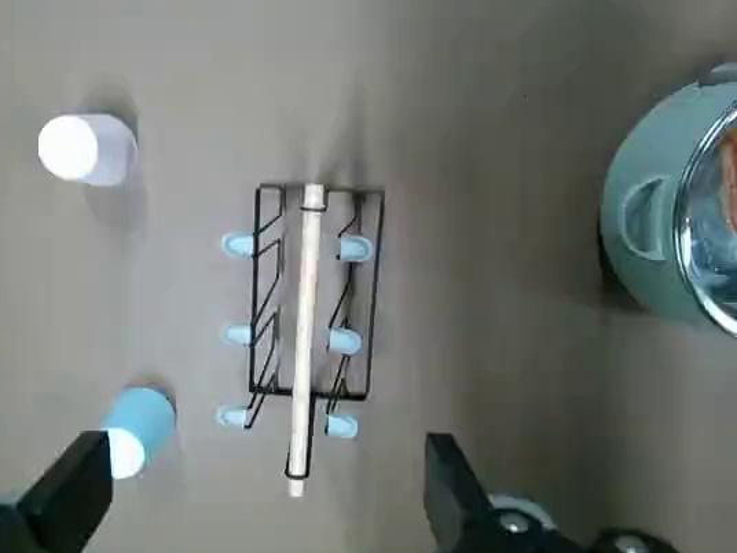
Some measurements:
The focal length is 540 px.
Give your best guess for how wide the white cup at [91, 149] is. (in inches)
About 2.5 inches.
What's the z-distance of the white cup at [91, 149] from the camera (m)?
About 0.484 metres.
